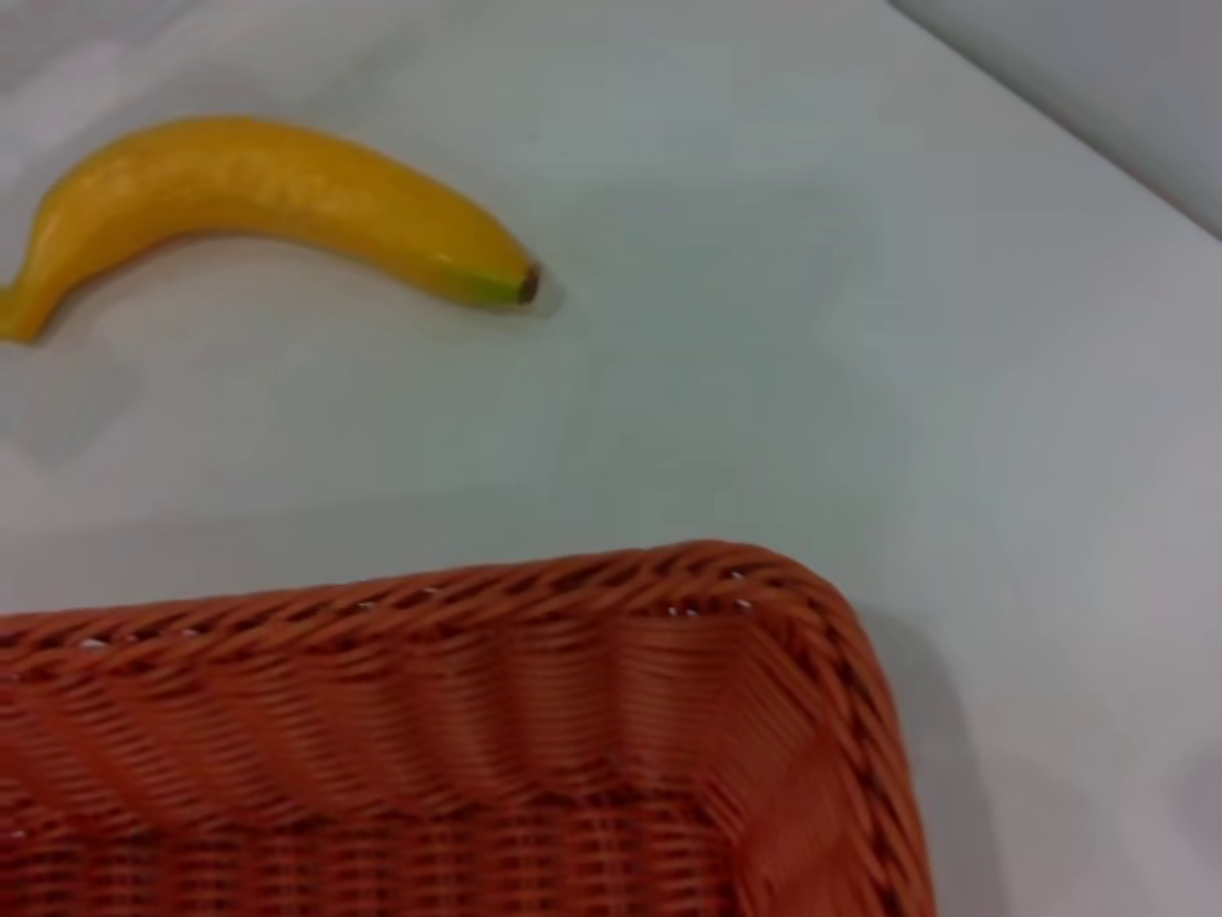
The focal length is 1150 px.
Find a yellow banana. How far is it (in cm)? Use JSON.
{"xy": [266, 190], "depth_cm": 37.2}
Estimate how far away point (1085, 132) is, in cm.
40.9
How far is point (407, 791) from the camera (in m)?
0.303
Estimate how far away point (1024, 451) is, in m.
0.353
